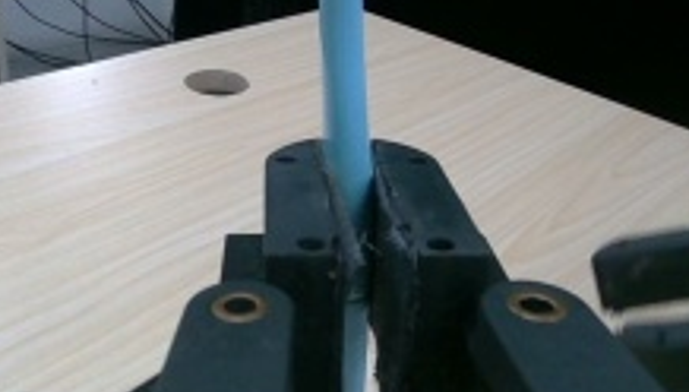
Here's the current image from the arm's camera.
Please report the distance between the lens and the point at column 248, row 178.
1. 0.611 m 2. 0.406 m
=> 2
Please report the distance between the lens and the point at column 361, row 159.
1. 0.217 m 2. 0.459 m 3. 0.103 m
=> 3
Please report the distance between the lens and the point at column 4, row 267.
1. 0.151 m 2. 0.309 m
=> 2
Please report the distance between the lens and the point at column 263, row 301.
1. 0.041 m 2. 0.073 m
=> 2
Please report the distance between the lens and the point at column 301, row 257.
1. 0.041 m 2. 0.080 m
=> 2
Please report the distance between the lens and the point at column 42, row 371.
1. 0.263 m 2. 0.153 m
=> 1
